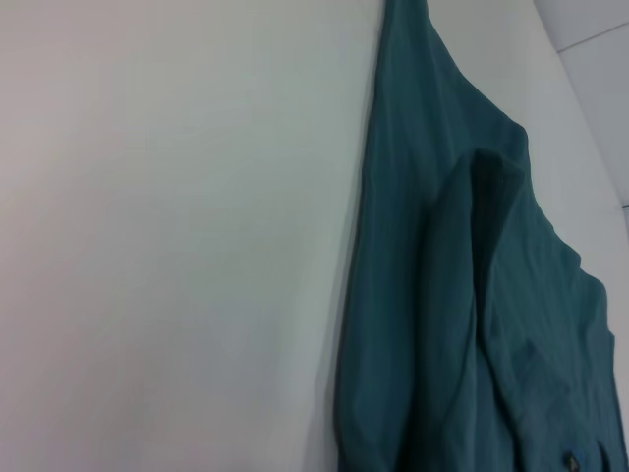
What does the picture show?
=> A dark teal piece of fabric lies folded and rumpled on a smooth, pale surface.
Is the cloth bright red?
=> No, it's dark teal.
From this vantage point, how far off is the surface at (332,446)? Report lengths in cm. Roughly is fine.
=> 22
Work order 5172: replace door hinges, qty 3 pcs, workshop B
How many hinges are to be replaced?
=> 3 pcs
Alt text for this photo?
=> Crumpled teal cloth on a pale surface
